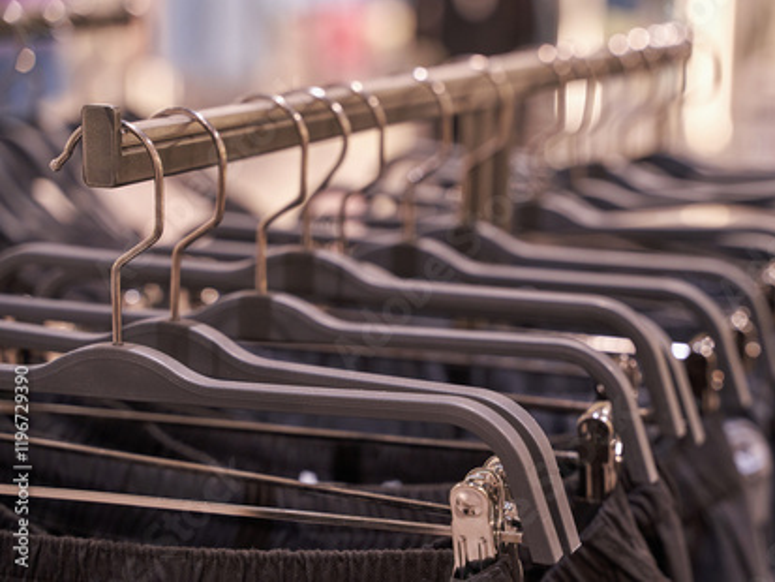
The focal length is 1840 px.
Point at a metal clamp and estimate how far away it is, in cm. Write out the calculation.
Pixel: (597, 453)
Opposite edges: (597, 402), (597, 502)
Apparent size = 502 - 402 = 100 px
Actual size ≈ 5.0 cm
Distance from the camera = focal length × actual size / apparent size = 1840 × 5.0 / 100 = 92.0 cm
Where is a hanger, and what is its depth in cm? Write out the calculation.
Pixel: (327, 327)
Opposite edges: (6, 305), (631, 395)
Apparent size = √((631 - 6)² + (395 - 305)²) = 631 px
Actual size ≈ 32.5 cm
Distance from the camera = focal length × actual size / apparent size = 1840 × 32.5 / 631 = 94.8 cm
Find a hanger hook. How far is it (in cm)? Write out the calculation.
Pixel: (139, 245)
Opposite edges: (122, 342), (124, 121)
Apparent size = √((124 - 122)² + (342 - 121)²) = 221 px
Actual size ≈ 10.5 cm
Distance from the camera = focal length × actual size / apparent size = 1840 × 10.5 / 221 = 87.4 cm
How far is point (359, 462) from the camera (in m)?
1.037
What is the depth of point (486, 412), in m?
0.830
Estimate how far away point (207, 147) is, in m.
0.890
